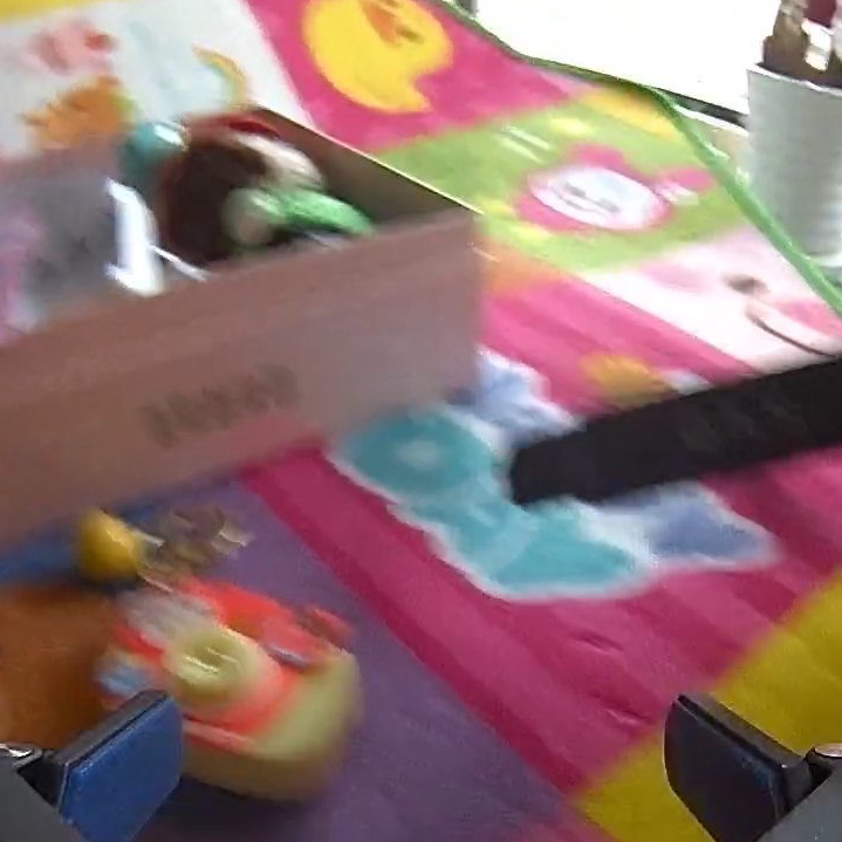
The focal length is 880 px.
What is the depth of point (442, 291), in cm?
28.7
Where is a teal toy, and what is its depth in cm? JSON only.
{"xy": [257, 217], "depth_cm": 29.3}
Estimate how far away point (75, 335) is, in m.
0.225
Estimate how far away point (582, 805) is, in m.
0.185
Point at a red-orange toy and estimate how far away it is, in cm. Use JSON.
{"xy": [264, 677], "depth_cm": 18.2}
